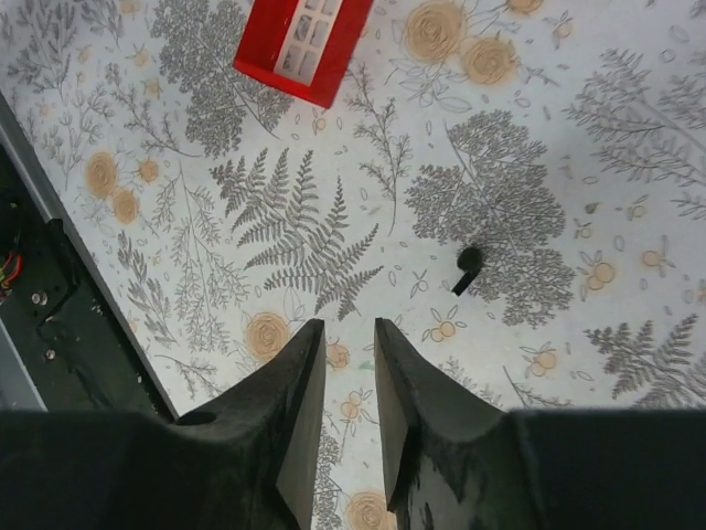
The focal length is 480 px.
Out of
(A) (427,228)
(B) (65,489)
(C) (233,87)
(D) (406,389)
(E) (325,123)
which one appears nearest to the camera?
(B) (65,489)

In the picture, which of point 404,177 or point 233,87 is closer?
point 404,177

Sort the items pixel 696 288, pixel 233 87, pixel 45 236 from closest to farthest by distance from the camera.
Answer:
pixel 696 288, pixel 233 87, pixel 45 236

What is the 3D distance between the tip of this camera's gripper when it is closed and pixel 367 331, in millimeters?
178

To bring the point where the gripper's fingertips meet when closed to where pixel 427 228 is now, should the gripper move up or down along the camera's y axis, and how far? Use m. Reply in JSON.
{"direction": "up", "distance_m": 0.044}

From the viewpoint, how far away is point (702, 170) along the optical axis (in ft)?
0.815

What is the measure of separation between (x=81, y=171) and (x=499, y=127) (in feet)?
1.183

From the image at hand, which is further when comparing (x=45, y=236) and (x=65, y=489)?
(x=45, y=236)

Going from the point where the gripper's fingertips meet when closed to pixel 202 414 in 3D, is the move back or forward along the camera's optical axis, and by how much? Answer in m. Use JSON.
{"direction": "back", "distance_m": 0.073}

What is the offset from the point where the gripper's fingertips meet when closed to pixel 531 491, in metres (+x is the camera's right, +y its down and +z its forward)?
(0.014, -0.003, -0.115)

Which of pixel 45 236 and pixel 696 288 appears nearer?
pixel 696 288

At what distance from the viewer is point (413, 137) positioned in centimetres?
30.8

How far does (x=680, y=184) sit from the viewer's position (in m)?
0.252

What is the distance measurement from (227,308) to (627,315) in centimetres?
27.1

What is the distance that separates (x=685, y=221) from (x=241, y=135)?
291 millimetres

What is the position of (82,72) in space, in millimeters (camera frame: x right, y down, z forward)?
(-241, -171, 421)

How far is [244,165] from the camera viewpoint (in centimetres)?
35.8

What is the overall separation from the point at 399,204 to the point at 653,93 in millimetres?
152

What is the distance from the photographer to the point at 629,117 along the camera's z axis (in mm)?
260

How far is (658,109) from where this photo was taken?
0.255 metres

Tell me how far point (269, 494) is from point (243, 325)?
30.4cm

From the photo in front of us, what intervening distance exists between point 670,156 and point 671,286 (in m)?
0.070

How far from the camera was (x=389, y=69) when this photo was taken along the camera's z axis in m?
0.311

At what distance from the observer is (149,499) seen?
1.50 inches

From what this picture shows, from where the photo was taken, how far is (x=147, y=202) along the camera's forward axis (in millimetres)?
397

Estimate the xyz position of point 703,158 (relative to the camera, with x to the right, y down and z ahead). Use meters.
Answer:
(0.183, -0.056, 0.248)

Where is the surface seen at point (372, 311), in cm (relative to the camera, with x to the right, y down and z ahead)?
(1.3, 3.2, 32.3)
